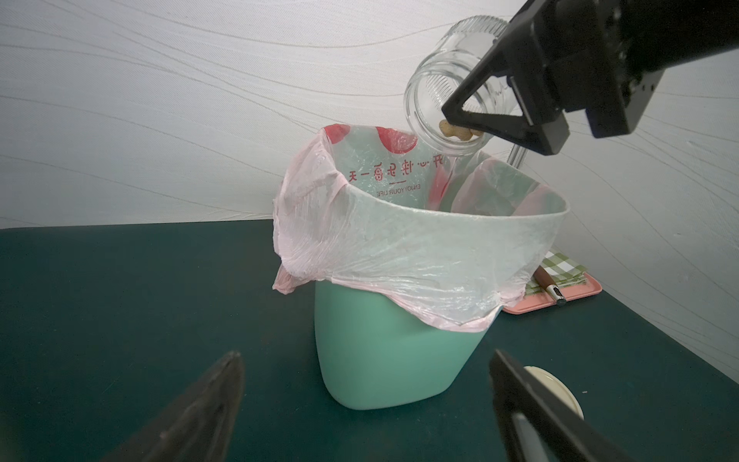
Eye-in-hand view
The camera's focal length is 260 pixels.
1. Which sideways direction, as seen in the image, moves the gripper away from the bagged mint-green bin near [391, 361]?
(A) left (B) right
A
2. Say the jar near [445, 68] slides left. Does it end up farther from the gripper?
(A) No (B) Yes
A
3. From what you can see on screen, is the jar near [445, 68] up or down from the bagged mint-green bin near [391, 361]?
(A) down (B) up
B
4. Quick one: is the jar near [445, 68] farther from the lens than the bagged mint-green bin near [391, 361], or closer?
(A) farther (B) closer
B
